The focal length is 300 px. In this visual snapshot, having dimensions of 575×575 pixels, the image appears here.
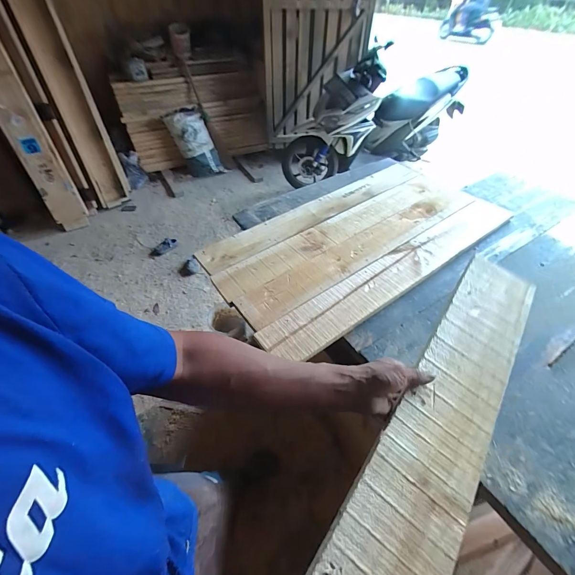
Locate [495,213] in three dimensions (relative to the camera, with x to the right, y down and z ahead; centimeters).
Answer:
(74.5, -26.4, 107.3)

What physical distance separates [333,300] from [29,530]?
708mm

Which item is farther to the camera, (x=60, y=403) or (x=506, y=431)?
(x=506, y=431)

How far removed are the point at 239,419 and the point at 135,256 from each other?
1.48m

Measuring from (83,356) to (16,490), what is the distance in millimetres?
91

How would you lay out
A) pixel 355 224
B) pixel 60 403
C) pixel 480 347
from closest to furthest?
pixel 60 403 < pixel 480 347 < pixel 355 224

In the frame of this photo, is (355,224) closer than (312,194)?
Yes

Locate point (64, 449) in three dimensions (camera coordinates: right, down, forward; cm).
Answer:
(-15.2, 11.1, 20.5)

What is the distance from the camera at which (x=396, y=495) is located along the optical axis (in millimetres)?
370

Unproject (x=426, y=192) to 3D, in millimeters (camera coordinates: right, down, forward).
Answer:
(537, -369, 1159)

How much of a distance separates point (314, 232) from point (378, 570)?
85.5cm

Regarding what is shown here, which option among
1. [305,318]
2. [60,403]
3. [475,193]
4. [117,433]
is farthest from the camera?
[475,193]

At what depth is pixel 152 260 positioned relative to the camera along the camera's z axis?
2.15 metres

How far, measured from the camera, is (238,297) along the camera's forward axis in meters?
0.83

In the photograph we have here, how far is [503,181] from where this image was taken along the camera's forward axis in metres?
1.25

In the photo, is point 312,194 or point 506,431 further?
point 312,194

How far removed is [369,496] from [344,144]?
241.8 cm

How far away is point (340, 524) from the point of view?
0.35 meters

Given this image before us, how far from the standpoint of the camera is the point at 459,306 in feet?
1.80

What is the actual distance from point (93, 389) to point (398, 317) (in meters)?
0.72

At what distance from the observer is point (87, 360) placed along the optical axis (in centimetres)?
23.9

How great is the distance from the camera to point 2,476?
0.16 metres

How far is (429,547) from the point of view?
0.35 m
